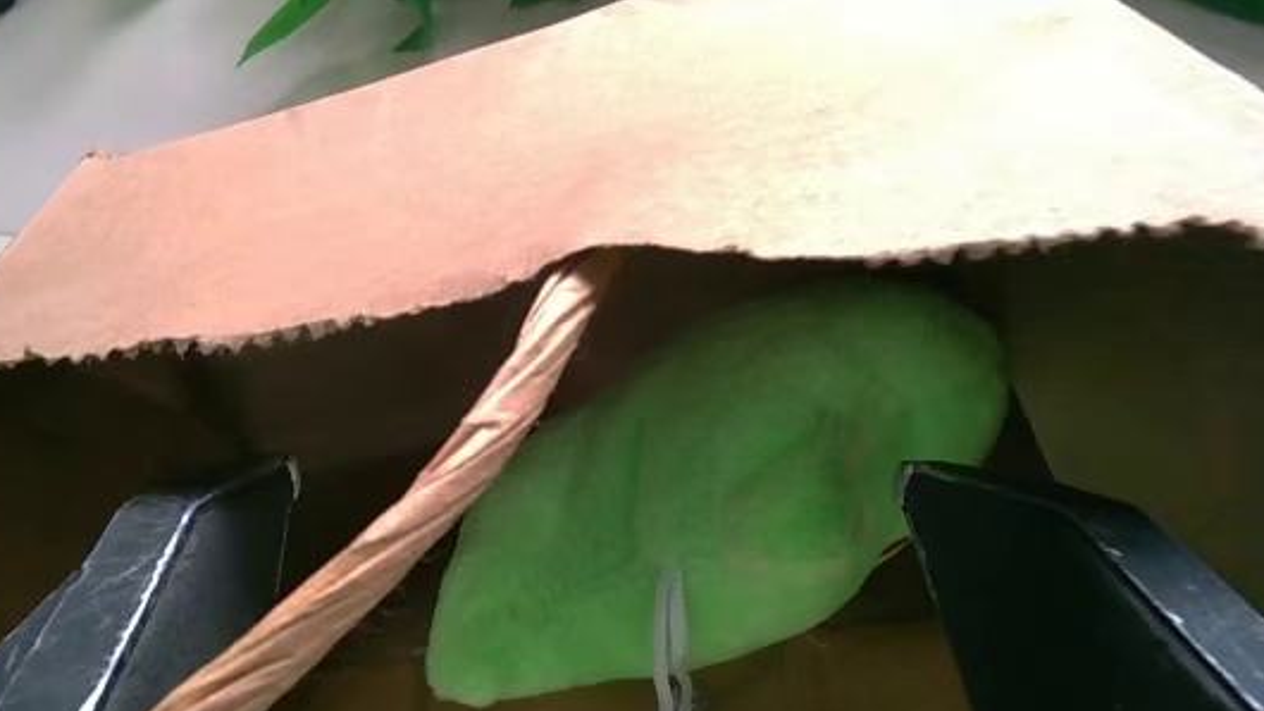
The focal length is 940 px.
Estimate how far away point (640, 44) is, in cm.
13.9
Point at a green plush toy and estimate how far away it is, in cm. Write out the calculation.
Position in the image: (730, 485)
Edges: (470, 705), (945, 299)
Size in pixels = sqrt((945 - 470)^2 + (705 - 299)^2) = 625 px
Real size ≈ 8.8 cm
Depth = focal length * real size / size in pixels = 940 * 8.8 / 625 = 13.2 cm
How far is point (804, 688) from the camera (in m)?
0.167
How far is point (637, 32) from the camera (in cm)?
14.3
